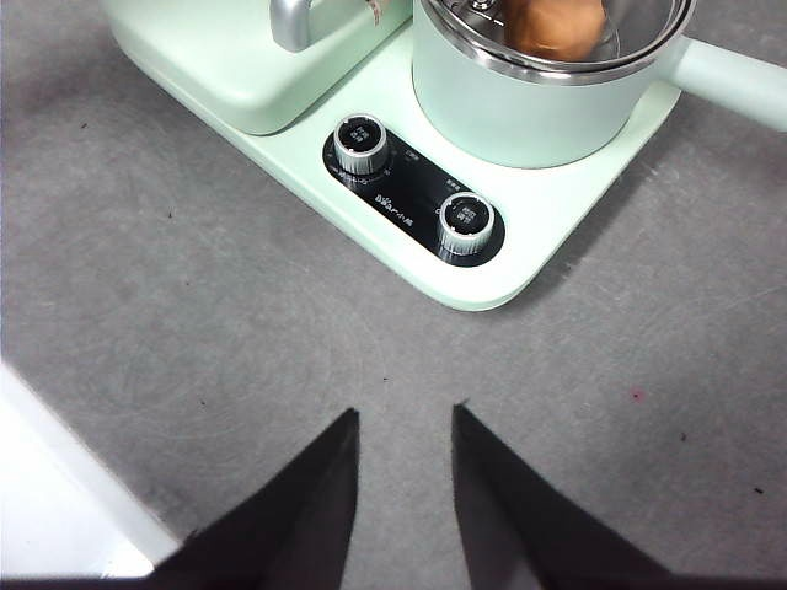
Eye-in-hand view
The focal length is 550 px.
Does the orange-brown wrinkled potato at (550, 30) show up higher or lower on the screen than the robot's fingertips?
The orange-brown wrinkled potato at (550, 30) is higher in the image.
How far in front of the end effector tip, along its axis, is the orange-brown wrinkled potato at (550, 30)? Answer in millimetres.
240 millimetres or so.
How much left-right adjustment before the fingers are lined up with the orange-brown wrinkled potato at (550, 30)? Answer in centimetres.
8.2 centimetres right, roughly.
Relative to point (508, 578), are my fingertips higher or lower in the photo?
The fingertips are higher in the photo.
